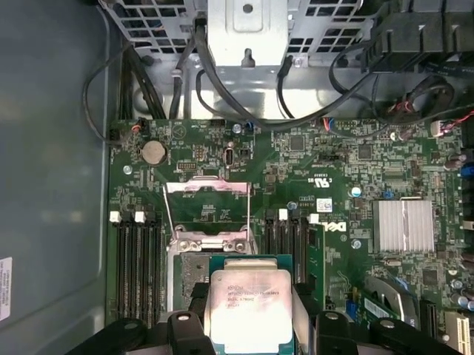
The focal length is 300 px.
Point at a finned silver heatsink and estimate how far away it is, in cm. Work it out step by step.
Position in the image: (404, 226)
Opposite edges: (373, 227), (433, 225)
Size in pixels = √((433 − 373)² + (227 − 225)²) = 60 px
Actual size ≈ 4.8 cm
Depth = focal length × actual size / size in pixels = 300 × 4.8 / 60 = 24.0 cm
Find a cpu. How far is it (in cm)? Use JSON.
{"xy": [247, 307], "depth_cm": 15.4}
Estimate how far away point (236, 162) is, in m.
0.25
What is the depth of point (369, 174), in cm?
24.9
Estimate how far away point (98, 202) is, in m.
0.24
